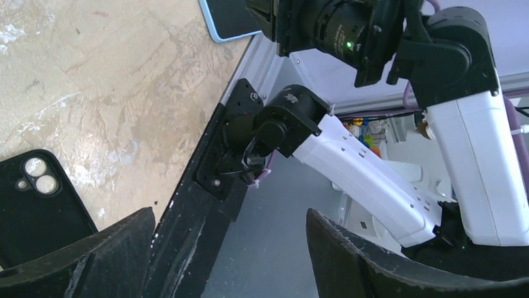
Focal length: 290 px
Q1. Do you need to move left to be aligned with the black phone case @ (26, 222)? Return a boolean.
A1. True

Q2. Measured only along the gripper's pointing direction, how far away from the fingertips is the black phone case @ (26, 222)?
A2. 2.0 inches

